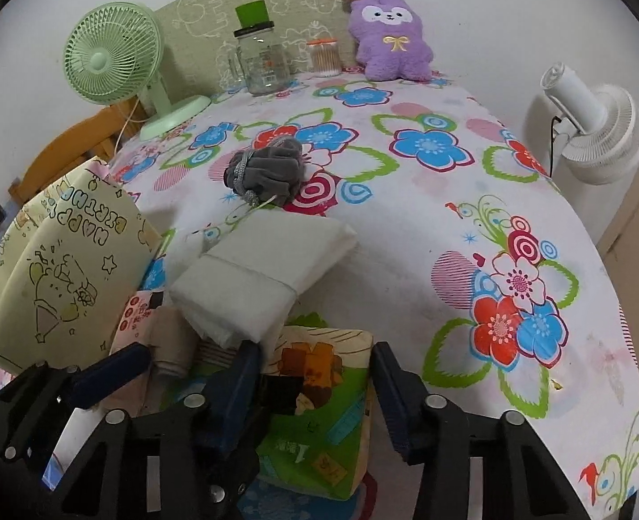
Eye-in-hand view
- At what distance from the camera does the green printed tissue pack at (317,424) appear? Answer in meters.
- Approx. 0.093 m
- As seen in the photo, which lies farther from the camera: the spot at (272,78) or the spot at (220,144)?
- The spot at (272,78)
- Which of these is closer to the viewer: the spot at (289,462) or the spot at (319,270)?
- The spot at (289,462)
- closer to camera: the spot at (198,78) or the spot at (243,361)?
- The spot at (243,361)
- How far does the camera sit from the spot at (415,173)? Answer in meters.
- Approx. 0.212 m
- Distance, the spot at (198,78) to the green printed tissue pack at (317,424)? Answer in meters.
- Approx. 0.721 m
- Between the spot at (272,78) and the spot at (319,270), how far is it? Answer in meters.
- Approx. 0.438 m
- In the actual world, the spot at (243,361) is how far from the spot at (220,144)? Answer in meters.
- Approx. 0.313 m
